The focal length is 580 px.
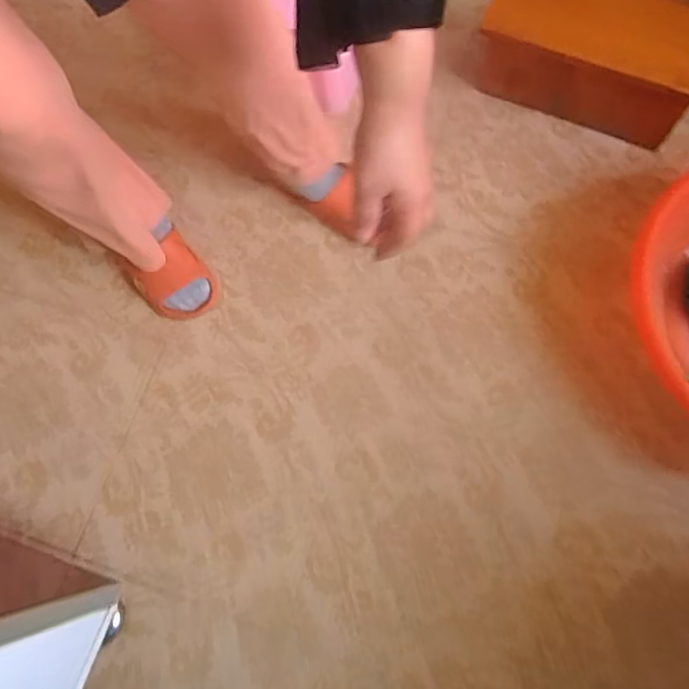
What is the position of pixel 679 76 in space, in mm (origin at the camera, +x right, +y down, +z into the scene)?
(574, -460, 917)

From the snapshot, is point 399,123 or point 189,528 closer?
point 399,123

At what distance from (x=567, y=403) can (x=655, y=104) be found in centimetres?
46.3

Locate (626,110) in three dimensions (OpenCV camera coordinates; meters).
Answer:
(0.435, -0.363, 0.835)

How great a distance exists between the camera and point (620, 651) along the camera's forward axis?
2.542 ft

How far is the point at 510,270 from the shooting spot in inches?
34.50

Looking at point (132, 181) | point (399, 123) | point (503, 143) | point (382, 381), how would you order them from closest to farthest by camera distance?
point (399, 123), point (132, 181), point (382, 381), point (503, 143)

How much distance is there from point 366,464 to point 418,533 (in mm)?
110

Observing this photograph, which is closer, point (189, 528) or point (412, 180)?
point (412, 180)

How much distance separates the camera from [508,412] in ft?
2.741

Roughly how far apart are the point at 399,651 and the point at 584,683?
0.226 metres

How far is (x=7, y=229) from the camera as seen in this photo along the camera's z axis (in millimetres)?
960

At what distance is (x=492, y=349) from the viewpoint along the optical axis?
855 millimetres

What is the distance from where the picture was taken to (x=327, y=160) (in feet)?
2.737

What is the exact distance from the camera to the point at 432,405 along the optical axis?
2.798 feet

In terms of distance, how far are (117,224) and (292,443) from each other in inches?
14.98

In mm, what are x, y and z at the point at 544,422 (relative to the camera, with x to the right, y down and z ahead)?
(281, 99, 828)

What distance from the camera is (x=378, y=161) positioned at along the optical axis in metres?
0.399

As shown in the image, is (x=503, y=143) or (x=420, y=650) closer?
(x=420, y=650)

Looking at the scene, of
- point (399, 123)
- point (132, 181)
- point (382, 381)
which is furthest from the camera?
point (382, 381)

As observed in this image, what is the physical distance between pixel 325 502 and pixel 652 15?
1.025 meters

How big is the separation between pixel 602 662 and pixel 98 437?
2.380 ft

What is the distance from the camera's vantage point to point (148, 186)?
82.6cm
